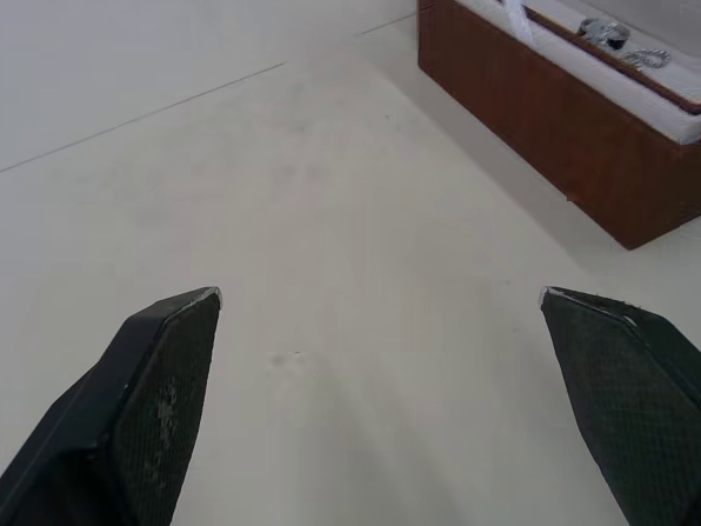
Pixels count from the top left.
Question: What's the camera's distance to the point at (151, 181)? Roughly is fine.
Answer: 26 centimeters

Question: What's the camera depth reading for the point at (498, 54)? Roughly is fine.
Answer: 21 centimeters

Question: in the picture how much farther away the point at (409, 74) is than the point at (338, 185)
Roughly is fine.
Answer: 5 centimeters

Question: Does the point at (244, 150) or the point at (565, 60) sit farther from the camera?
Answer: The point at (244, 150)

